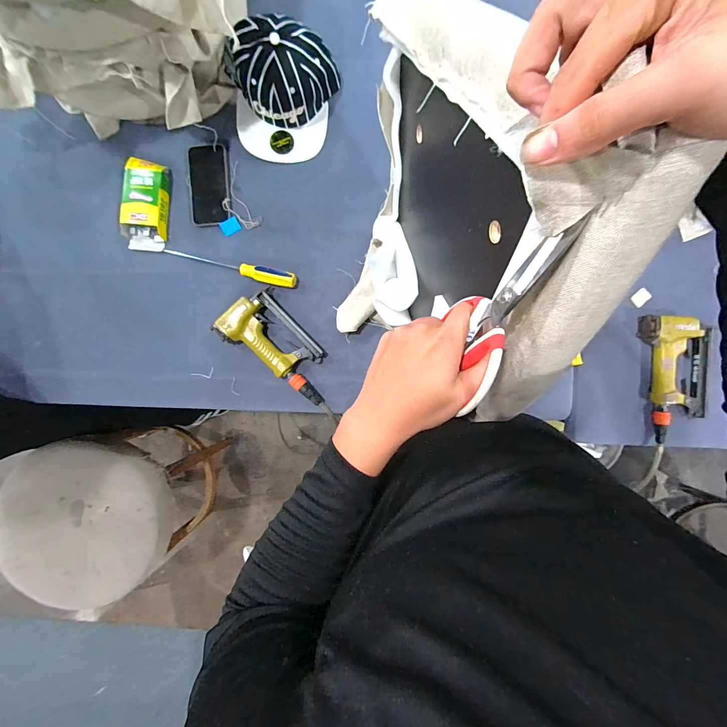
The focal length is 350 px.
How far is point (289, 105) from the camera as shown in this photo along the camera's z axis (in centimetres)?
64.2

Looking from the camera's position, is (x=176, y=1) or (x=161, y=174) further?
(x=161, y=174)

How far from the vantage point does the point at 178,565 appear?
1.56m

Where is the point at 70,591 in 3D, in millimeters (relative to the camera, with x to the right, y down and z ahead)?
(-782, 609, 923)

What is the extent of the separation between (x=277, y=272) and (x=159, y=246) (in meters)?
0.26

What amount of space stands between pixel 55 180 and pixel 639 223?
3.356ft

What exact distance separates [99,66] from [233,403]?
1.981 ft

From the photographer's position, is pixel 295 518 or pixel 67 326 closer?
pixel 295 518

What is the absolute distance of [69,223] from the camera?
754mm

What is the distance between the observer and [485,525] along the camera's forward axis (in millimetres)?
285

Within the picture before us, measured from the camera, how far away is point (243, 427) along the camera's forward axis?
1.53m

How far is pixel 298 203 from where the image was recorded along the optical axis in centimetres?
71.8

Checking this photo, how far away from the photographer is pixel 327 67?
2.120ft

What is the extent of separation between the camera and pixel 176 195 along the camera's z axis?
710 millimetres

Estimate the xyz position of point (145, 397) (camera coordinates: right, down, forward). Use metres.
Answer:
(-0.440, 0.068, 0.698)

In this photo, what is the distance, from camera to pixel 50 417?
3.381 ft

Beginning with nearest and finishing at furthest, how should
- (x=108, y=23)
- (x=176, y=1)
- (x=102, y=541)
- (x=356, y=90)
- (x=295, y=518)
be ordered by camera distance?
1. (x=295, y=518)
2. (x=176, y=1)
3. (x=108, y=23)
4. (x=356, y=90)
5. (x=102, y=541)

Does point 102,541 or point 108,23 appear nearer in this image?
point 108,23

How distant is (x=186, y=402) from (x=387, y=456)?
553mm

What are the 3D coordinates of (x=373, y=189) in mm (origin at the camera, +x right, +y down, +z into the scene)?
(21, -354, 700)

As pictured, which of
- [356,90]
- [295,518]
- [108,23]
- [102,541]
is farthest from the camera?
[102,541]

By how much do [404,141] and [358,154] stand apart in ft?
0.74

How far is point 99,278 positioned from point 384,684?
86.2cm
